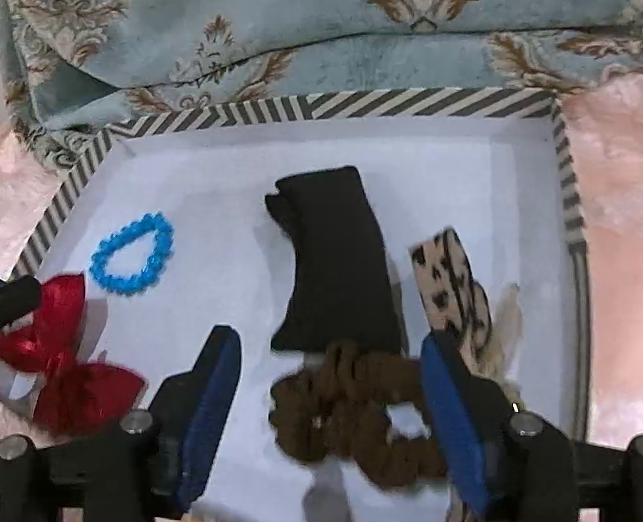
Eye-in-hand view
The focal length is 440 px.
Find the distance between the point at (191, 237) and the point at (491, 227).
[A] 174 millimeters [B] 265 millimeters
[A] 174 millimeters
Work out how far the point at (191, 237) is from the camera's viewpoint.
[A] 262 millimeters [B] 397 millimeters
[A] 262 millimeters
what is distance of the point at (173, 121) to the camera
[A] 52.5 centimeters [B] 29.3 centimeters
[B] 29.3 centimeters
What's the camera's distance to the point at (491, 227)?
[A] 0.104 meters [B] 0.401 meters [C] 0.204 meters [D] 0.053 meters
[C] 0.204 meters
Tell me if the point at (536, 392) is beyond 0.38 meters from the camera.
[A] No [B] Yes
[A] No
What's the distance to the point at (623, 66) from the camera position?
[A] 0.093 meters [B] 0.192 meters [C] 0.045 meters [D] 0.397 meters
[B] 0.192 meters
